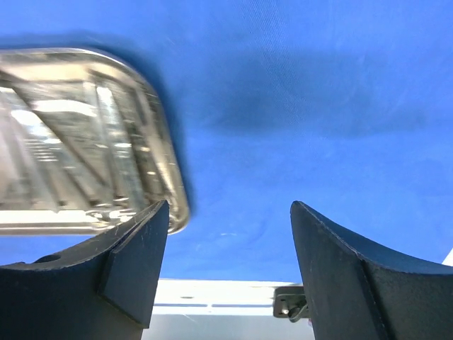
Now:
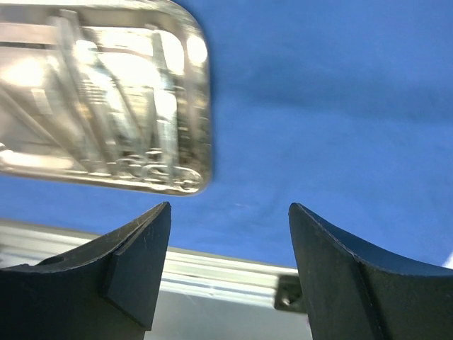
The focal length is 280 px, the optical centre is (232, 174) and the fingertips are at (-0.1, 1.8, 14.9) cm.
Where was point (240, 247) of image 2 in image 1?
[232, 270]
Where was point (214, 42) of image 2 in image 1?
[168, 89]
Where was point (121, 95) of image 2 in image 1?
[72, 150]
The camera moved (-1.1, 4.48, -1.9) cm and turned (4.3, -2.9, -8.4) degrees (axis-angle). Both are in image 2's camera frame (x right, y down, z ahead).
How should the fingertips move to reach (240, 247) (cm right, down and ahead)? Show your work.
In image 1: (232, 270)
Lens distortion: small
With the camera's turn undone = (232, 270) rotated by (-4.3, 2.9, 8.4) degrees = (230, 294)
Shift in y = 294 - 247 = 47 px
Pixels from centre = 294 - 174 = 120 px
Depth = (focal length * move down - pixels from centre * move ahead) / shift = (280 * 4.48 - 120 * (-1.9)) / 47 = (1254.4 - (-228)) / 47 = 1482.4 / 47 = 31.5 cm
Right of the camera = (x - centre x) * depth / focal length = (240 - 232) * 31.5 / 280 = 0.9 cm
Down from the camera = (y - centre y) * depth / focal length = (247 - 174) * 31.5 / 280 = 8.2 cm
Offset = (right, down, depth) - fingertips = (0.9, 8.2, 31.5) - (-0.1, 1.8, 14.9) = (1.0, 6.4, 16.6) cm
Between the fingers? no
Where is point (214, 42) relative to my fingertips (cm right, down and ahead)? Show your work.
In image 1: (168, 89)
Lens distortion: small
With the camera's turn undone = (168, 89) rotated by (-4.3, 2.9, 8.4) degrees = (195, 105)
Shift in y = 105 - 42 = 63 px
Pixels from centre = 105 - 174 = -69 px
Depth = (focal length * move down - pixels from centre * move ahead) / shift = (280 * 4.48 - (-69) * (-1.9)) / 63 = (1254.4 - 131.1) / 63 = 1123.3 / 63 = 17.8 cm
Right of the camera = (x - centre x) * depth / focal length = (214 - 232) * 17.8 / 280 = -1.1 cm
Down from the camera = (y - centre y) * depth / focal length = (42 - 174) * 17.8 / 280 = -8.4 cm
Offset = (right, down, depth) - fingertips = (-1.1, -8.4, 17.8) - (-0.1, 1.8, 14.9) = (-1.0, -10.2, 2.9) cm
Between the fingers? no
